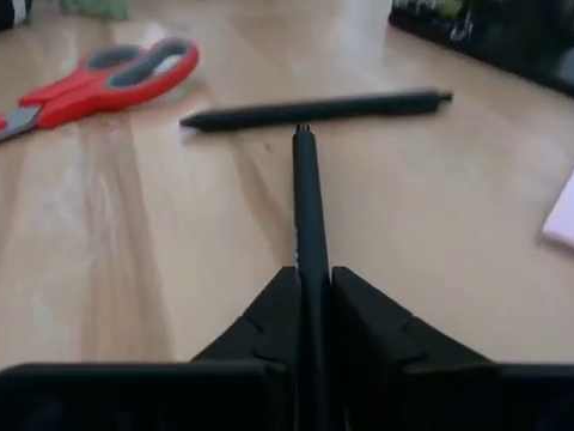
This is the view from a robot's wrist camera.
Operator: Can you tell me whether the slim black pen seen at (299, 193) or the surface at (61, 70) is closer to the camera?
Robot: the slim black pen seen at (299, 193)
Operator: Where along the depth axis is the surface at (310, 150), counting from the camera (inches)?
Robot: 6.0 in
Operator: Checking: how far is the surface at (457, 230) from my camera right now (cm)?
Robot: 13.6 cm
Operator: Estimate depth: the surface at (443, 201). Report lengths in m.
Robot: 0.148 m
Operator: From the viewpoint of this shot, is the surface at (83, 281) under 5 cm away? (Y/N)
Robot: N
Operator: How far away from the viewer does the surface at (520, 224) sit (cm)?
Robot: 14.0 cm
